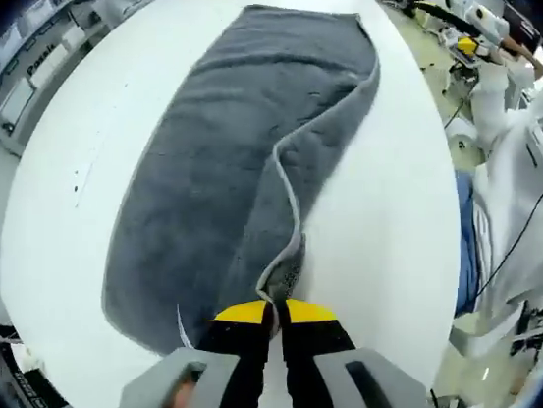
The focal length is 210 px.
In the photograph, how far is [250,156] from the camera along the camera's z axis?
23.1cm

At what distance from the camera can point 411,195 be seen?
21.9cm

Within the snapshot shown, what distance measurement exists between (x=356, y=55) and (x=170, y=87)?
344 millimetres

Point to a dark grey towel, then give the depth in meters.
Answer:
(219, 170), 0.224 meters

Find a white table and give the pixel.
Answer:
[62,150]

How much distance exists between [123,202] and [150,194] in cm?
5.3

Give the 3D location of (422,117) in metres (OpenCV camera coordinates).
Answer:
(0.254, -0.148, 0.260)

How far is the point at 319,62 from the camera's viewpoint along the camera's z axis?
27.9 cm

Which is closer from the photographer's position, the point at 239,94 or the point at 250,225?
the point at 250,225

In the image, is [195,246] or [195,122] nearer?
[195,246]

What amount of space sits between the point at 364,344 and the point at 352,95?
0.320 metres

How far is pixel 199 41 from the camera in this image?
33.3 cm

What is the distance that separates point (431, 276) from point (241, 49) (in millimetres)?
451

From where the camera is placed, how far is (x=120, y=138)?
259 millimetres

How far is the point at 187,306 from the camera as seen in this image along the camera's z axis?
7.28 inches

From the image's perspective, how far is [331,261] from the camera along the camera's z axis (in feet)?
0.654

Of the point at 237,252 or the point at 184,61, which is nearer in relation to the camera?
the point at 237,252

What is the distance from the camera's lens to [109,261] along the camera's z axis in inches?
7.91

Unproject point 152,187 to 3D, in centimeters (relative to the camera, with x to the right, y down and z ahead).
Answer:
(-13.9, -2.0, 21.5)
